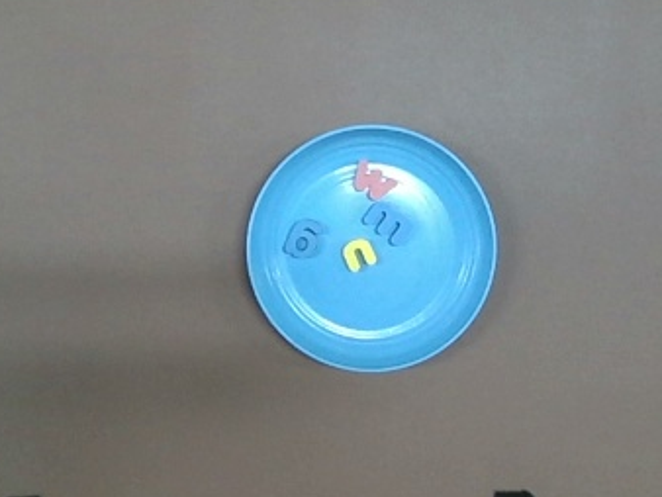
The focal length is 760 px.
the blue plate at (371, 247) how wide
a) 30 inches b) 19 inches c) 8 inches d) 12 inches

c

